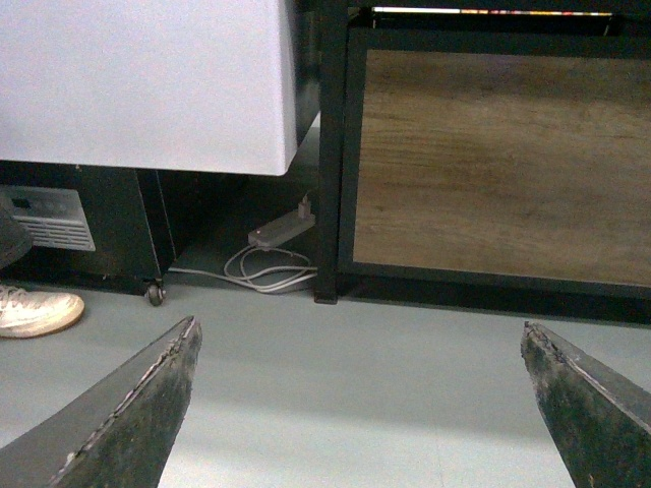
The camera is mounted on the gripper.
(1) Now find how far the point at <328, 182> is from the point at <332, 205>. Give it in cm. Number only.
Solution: 5.0
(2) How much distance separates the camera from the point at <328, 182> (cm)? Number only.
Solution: 77.8
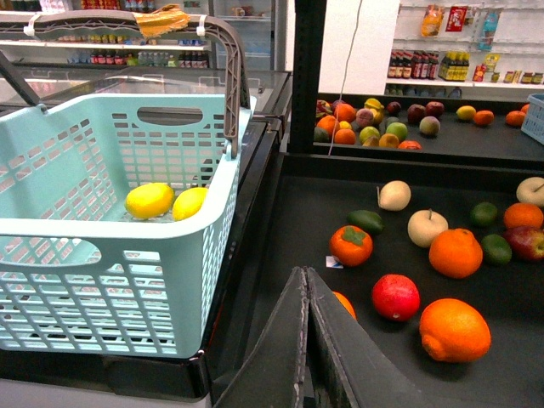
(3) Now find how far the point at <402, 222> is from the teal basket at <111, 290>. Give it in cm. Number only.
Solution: 73.0
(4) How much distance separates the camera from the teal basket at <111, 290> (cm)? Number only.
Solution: 27.2
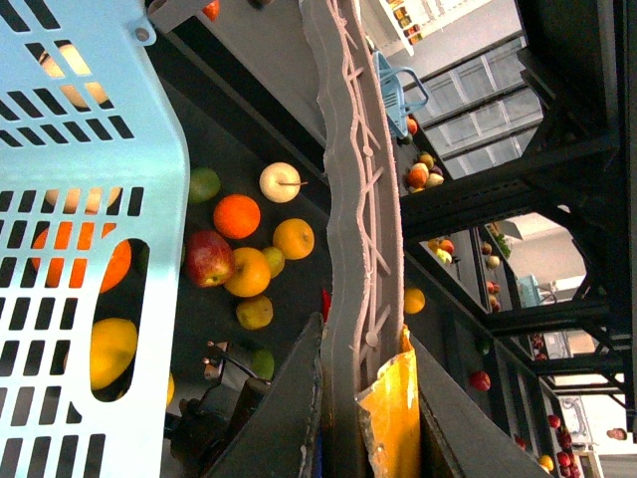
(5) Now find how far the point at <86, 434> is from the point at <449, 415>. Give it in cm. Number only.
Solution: 24.3
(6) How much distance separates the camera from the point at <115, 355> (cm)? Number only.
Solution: 44.2
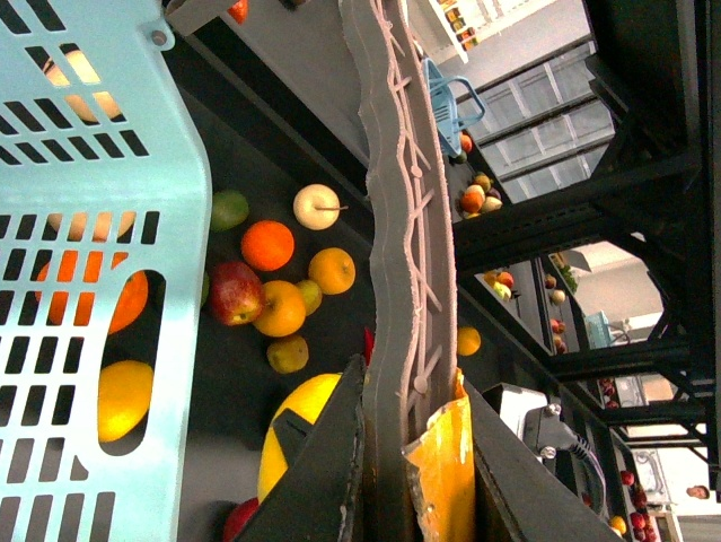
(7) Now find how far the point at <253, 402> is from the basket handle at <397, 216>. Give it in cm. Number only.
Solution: 59.3
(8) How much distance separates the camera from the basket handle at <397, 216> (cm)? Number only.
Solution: 8.3
